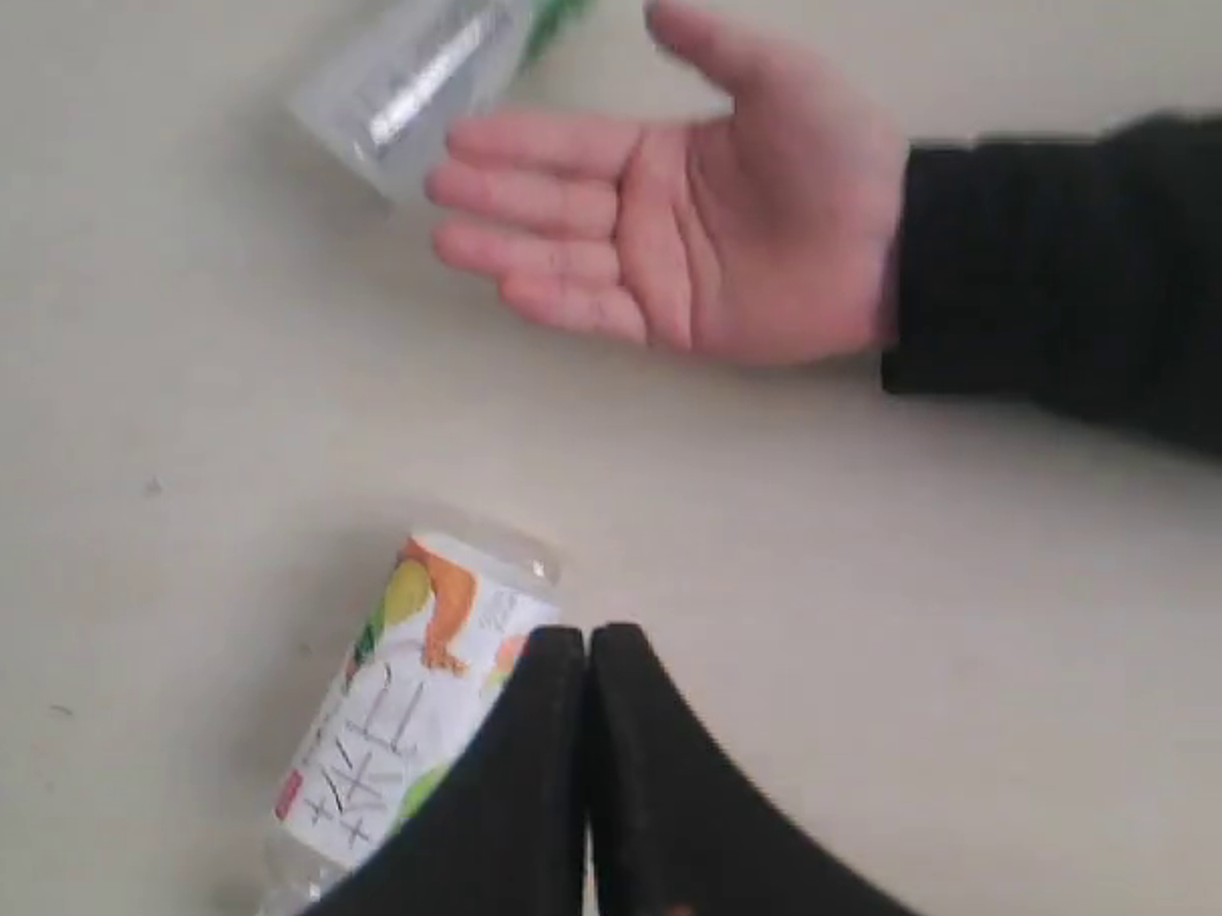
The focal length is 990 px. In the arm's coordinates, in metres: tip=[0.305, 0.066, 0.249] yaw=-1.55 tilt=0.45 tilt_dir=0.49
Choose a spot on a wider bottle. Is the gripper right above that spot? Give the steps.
Wider bottle: pixel (407, 713)
Where the gripper would land: (712, 544)
Offset right in the image ~ -0.098 m
Offset up in the image ~ -0.056 m
Image right, in the arm's axes = (cos(yaw), sin(yaw)) = (cos(-1.55), sin(-1.55)) = (0.021, -1.000)
Image up, in the arm's axes = (-sin(yaw), cos(yaw)) = (1.000, 0.021)
Move = offset right * image right + offset up * image up = -0.098 * (0.021, -1.000) + (-0.056) * (1.000, 0.021) = (-0.058, 0.097) m
Goal = tip + move = (0.305, 0.066) + (-0.058, 0.097) = (0.247, 0.163) m
Distance to move = sqrt((-0.058)**2 + 0.097**2) = 0.113 m
Lined up (within 0.02 m)? 0.113 >= 0.02, so no
